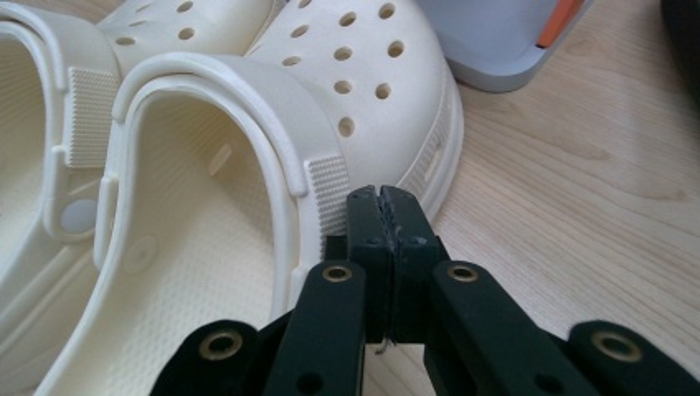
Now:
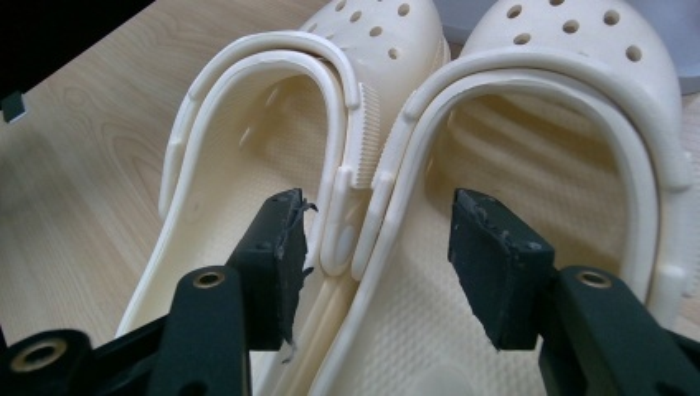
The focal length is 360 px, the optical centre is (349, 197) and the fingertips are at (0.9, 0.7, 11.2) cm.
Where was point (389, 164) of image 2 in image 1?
[112, 164]
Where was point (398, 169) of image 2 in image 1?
[118, 169]
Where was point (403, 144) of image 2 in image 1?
[118, 144]
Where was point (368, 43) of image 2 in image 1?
[168, 19]
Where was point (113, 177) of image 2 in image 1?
out of view
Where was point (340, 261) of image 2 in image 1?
[75, 230]
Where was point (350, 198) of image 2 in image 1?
[72, 176]
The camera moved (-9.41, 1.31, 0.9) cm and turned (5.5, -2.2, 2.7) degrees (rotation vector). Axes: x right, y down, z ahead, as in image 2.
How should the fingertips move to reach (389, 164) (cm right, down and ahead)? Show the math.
In image 1: (112, 164)
Lens distortion: small
Corrected for the turn = (112, 164) rotated by (-5.5, 2.2, -2.7) degrees = (131, 210)
Parallax in x = 131 - 389 = -258 px
Pixels from centre = 131 - 349 = -218 px
Depth = (focal length × move right - pixels from centre × move ahead) / parallax = (360 × (-9.41) - (-218) × 0.9) / (-258) = (-3387.6 - (-196.2)) / (-258) = -3191.4 / (-258) = 12.4 cm
Right of the camera = (x - centre x) × depth / focal length = (389 - 349) × 12.4 / 360 = 1.4 cm
Down from the camera = (y - centre y) × depth / focal length = (164 - 197) × 12.4 / 360 = -1.1 cm
Offset = (right, down, depth) - fingertips = (1.4, -1.1, 12.4) - (0.9, 0.7, 11.2) = (0.5, -1.8, 1.2) cm
Between the fingers? no
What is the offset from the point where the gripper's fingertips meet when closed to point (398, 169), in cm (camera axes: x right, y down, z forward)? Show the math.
In image 1: (118, 169)
Lens distortion: small
Corrected for the turn = (118, 169) rotated by (-5.5, 2.2, -2.7) degrees = (137, 214)
Parallax in x = 137 - 398 = -261 px
Pixels from centre = 137 - 349 = -212 px
Depth = (focal length × move right - pixels from centre × move ahead) / parallax = (360 × (-9.41) - (-212) × 0.9) / (-261) = (-3387.6 - (-190.8)) / (-261) = -3196.8 / (-261) = 12.2 cm
Right of the camera = (x - centre x) × depth / focal length = (398 - 349) × 12.2 / 360 = 1.7 cm
Down from the camera = (y - centre y) × depth / focal length = (169 - 197) × 12.2 / 360 = -0.9 cm
Offset = (right, down, depth) - fingertips = (1.7, -0.9, 12.2) - (0.9, 0.7, 11.2) = (0.8, -1.6, 1.0) cm
Between the fingers? no
